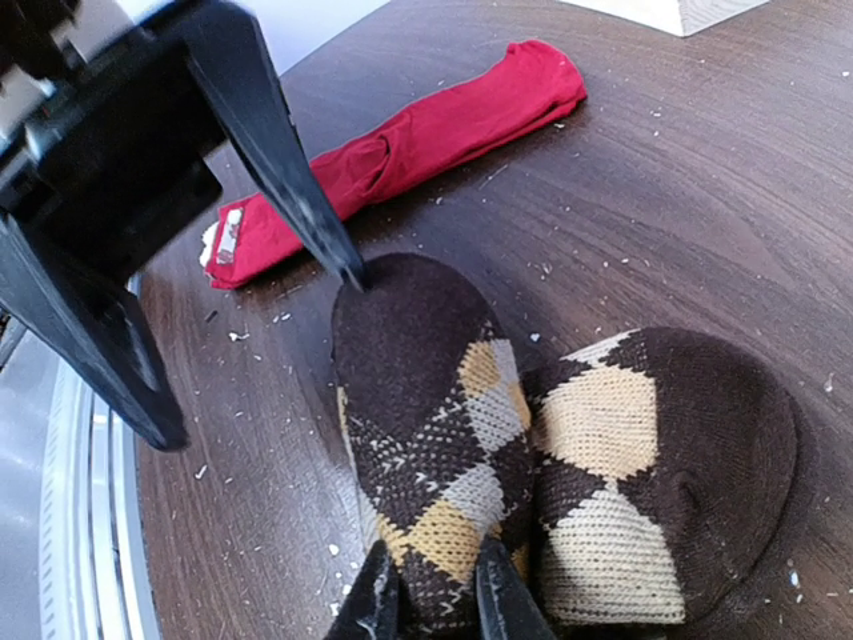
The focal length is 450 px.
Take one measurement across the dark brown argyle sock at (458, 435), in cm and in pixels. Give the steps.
True span: about 4.2 cm
Opposite edges: (349, 458), (529, 421)
Apparent span = sqrt((529 - 349)^2 + (458 - 421)^2) = 184 px
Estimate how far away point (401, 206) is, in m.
0.217
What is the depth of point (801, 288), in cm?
10.7
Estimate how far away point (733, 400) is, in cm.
8.8
